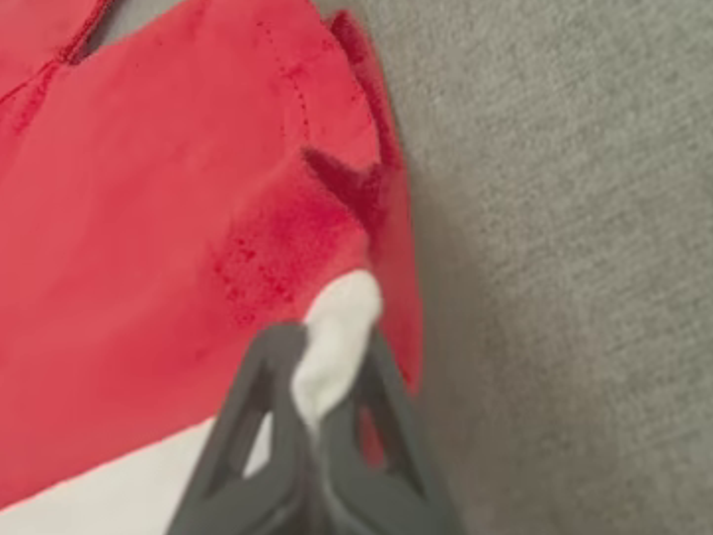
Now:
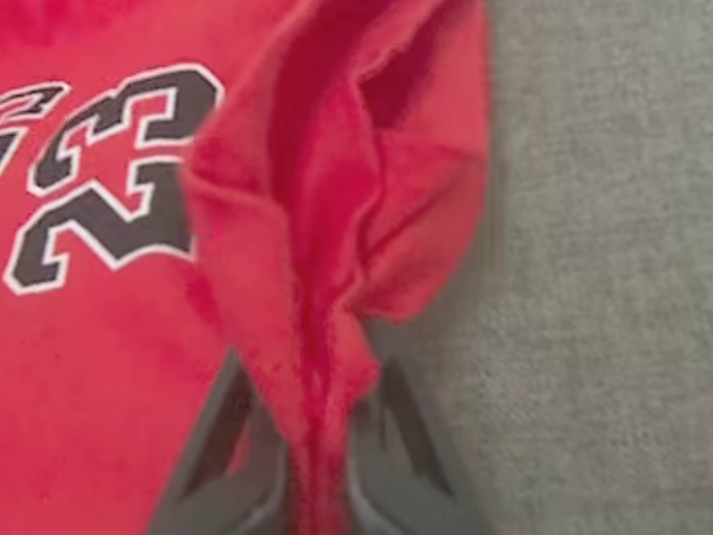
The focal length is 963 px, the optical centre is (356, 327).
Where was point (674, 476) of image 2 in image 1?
out of view
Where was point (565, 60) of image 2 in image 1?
out of view
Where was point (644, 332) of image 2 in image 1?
out of view
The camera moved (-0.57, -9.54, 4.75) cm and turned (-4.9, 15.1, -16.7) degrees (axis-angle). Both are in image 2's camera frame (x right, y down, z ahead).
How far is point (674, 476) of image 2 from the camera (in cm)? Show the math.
In image 1: out of view, so can't triangulate
Depth: about 11.8 cm
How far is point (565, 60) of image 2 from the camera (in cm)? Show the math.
In image 1: out of view, so can't triangulate
Depth: about 15.5 cm
